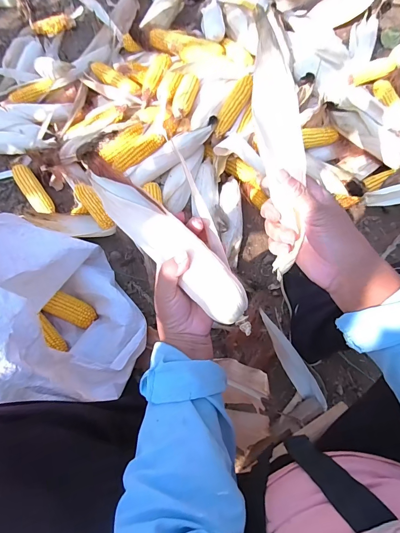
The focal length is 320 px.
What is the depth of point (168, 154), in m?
0.739
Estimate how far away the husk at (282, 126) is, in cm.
33.1
